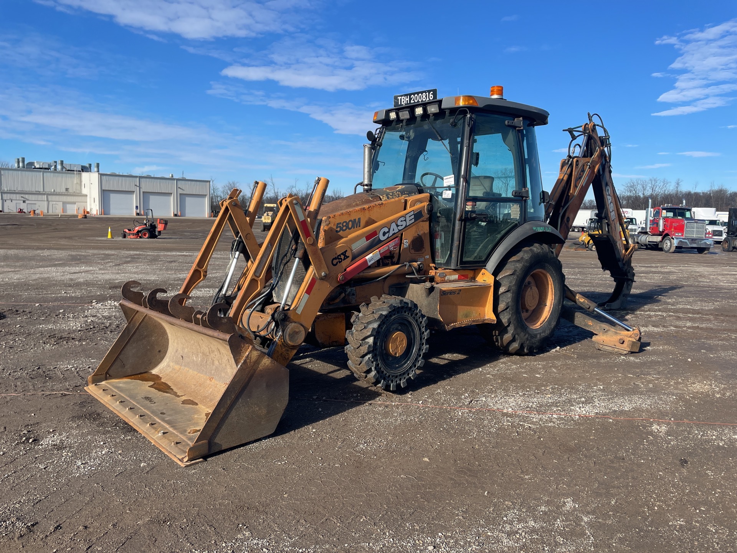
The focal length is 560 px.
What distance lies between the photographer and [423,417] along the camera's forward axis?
188 inches

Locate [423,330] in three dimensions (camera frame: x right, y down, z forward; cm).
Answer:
(53, 52, 538)

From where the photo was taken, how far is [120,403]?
466 cm

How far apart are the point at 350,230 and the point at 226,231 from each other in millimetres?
41130

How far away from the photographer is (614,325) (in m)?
7.98

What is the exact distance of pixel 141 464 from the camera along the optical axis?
382 cm

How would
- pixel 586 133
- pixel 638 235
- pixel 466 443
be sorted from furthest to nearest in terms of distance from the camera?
pixel 638 235
pixel 586 133
pixel 466 443

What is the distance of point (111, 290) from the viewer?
11312 mm

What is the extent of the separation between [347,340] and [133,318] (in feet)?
6.88

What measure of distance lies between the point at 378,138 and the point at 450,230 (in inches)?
62.0

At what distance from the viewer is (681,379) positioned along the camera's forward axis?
19.8 ft

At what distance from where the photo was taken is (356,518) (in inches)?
127

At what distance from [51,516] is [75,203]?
80829mm

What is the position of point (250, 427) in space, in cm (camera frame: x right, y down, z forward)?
(-87, 111, 411)

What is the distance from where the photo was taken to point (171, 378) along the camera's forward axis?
5227 millimetres

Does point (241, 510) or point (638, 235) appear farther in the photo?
point (638, 235)

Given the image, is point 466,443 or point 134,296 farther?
point 134,296

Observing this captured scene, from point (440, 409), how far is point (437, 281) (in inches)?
62.2

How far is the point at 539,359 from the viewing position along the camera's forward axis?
22.3 ft

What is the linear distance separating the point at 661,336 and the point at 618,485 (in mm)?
5155

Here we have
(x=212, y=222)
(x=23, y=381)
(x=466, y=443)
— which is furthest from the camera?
(x=212, y=222)

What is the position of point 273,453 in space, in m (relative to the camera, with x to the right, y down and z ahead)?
(-0.68, 1.28, 4.02)

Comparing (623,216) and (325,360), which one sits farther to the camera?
(623,216)
